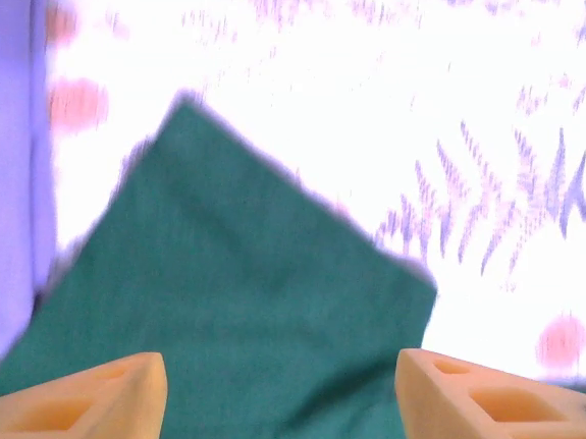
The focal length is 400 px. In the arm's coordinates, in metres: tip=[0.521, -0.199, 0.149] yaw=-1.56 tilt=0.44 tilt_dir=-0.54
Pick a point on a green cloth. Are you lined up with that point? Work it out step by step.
Green cloth: at (280, 321)
Spot straight below the gripper: (223, 269)
Gap right in the image ≈ 0.032 m
Gap up in the image ≈ -0.032 m
Image right, in the arm's axes = (cos(yaw), sin(yaw)) = (cos(-1.56), sin(-1.56)) = (0.011, -1.000)
Image up, in the arm's axes = (-sin(yaw), cos(yaw)) = (1.000, 0.011)
Move = gap right × image right + gap up × image up = 0.032 × (0.011, -1.000) + (-0.032) × (1.000, 0.011) = (-0.032, -0.032) m
Target = tip + move = (0.521, -0.199) + (-0.032, -0.032) = (0.489, -0.231) m
Length of the move = √((-0.032)² + (-0.032)²) = 0.045 m
Lined up (within 0.02 m)? 0.045 ≥ 0.02, so no
